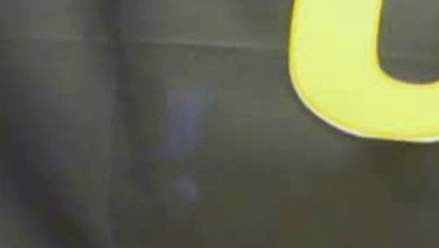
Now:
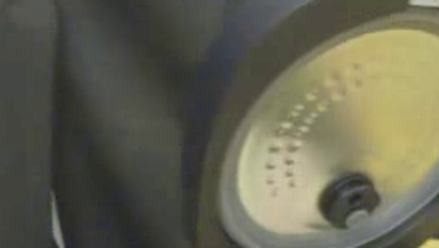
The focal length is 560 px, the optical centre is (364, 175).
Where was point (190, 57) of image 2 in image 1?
[77, 215]
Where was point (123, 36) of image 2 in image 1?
[8, 180]
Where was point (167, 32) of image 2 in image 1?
[52, 182]
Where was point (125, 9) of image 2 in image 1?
[10, 152]
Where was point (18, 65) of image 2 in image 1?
out of view
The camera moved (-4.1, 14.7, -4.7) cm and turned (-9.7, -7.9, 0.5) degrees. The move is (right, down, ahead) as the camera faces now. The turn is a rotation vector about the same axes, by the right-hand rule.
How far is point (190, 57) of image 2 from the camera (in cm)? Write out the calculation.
In image 1: (77, 215)
Lens distortion: too large to triangulate
Depth: about 86.5 cm
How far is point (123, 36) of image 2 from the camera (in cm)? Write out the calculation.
In image 1: (8, 180)
Lens distortion: too large to triangulate
Depth: about 85.8 cm
